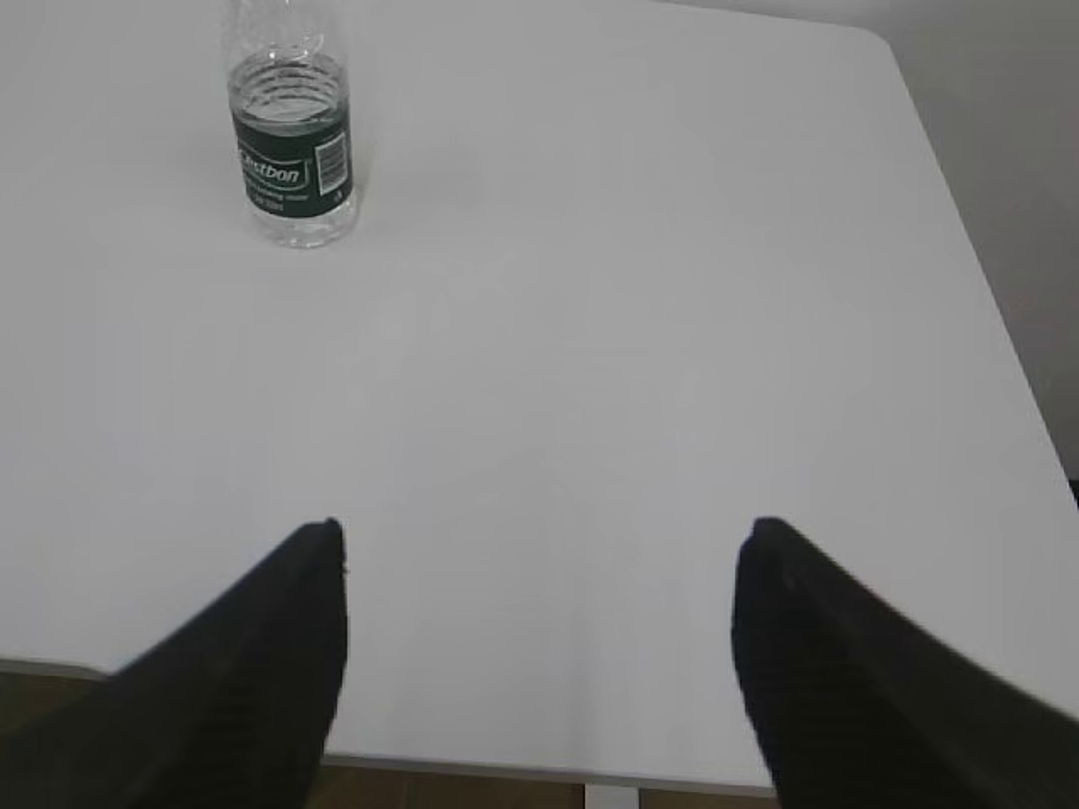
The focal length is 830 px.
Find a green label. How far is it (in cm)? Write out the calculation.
Position in the image: (297, 176)
Edges: (243, 168), (351, 161)
Size in the image = sqrt((351 - 243)**2 + (168 - 161)**2) = 108 px
Actual size ~ 5.4 cm
Depth = focal length * actual size / size in the image = 830 * 5.4 / 108 = 41.5 cm
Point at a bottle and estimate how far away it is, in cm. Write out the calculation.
Position in the image: (287, 66)
Edges: (234, 127), (350, 116)
Size in the image = sqrt((350 - 234)**2 + (127 - 116)**2) = 117 px
Actual size ~ 5.6 cm
Depth = focal length * actual size / size in the image = 830 * 5.6 / 117 = 39.7 cm
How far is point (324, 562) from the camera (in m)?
0.105
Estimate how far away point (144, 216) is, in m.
0.468
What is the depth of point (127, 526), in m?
0.357
